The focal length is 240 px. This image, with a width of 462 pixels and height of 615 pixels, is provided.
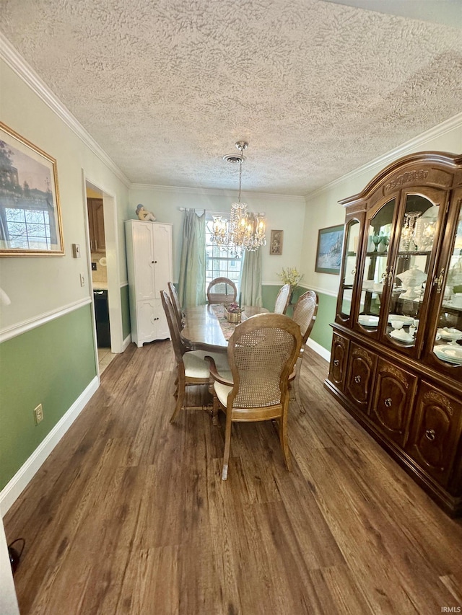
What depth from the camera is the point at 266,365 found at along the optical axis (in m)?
1.50

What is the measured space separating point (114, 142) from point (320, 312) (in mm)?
3361

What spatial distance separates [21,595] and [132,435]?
98 centimetres

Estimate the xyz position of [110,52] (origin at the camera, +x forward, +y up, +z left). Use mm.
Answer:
(1337, 1395, 658)

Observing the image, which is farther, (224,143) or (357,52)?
(224,143)

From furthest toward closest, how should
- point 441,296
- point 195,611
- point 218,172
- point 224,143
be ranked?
point 218,172, point 224,143, point 441,296, point 195,611

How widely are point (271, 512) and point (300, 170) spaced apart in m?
3.46

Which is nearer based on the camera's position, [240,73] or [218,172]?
[240,73]

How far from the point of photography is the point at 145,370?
3080 millimetres

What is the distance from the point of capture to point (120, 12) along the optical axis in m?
1.11

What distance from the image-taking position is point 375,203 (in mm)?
2055

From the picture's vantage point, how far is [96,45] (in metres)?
1.30

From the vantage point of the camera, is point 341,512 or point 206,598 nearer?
point 206,598

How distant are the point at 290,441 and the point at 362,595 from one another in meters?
0.93

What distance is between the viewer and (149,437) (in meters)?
1.96

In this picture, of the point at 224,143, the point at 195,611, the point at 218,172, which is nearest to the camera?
the point at 195,611

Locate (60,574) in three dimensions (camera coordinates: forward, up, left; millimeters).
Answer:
(1101, -1204, 766)

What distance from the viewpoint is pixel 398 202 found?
1832mm

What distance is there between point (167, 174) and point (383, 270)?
3.02 meters

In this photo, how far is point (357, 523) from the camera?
1.36 m

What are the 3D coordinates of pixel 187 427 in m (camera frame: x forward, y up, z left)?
(2.10, -1.03, 0.38)

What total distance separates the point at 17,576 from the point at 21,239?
167 cm

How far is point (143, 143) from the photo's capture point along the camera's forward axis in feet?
8.08
